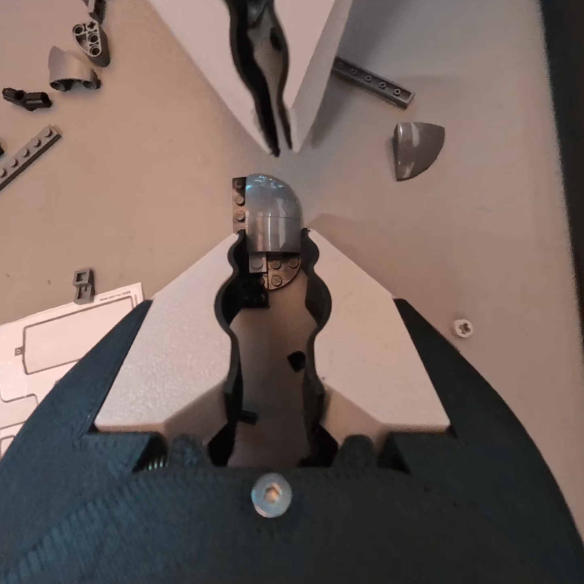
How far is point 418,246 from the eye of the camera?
0.497 feet

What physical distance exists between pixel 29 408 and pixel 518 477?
187 millimetres

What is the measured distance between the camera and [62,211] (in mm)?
161

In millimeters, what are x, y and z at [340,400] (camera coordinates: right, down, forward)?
(10, 22, 70)

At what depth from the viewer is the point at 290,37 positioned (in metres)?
0.087

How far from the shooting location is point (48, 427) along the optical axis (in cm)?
6.2

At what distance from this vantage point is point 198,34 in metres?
0.088

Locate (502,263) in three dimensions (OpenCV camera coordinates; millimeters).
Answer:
(93, -14, 149)

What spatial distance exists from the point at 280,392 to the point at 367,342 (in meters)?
0.078

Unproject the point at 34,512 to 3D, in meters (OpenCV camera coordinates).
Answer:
(-0.040, 0.034, 0.051)

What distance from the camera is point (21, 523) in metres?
0.050

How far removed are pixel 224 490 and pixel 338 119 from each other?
16.2 centimetres

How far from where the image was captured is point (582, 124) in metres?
0.143

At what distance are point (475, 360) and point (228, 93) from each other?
0.473 ft

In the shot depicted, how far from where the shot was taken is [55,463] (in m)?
0.057

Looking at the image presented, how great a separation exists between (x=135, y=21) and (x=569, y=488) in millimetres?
304

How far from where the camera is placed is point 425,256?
0.496 feet

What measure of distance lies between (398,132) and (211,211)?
96 mm
